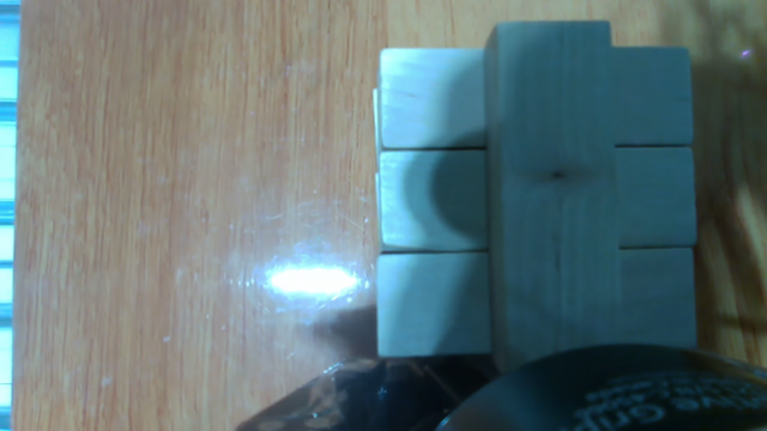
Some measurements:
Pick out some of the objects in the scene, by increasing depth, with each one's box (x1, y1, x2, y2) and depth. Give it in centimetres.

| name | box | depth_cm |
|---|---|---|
| wooden block | [485, 22, 621, 371] | 11.6 |
| wooden block | [378, 253, 491, 357] | 12.7 |
| wooden block | [620, 248, 696, 348] | 12.7 |
| wooden block | [379, 150, 487, 251] | 12.8 |
| wooden block | [617, 147, 696, 248] | 12.9 |
| wooden block | [379, 49, 485, 148] | 12.9 |
| wooden block | [612, 47, 693, 145] | 13.0 |

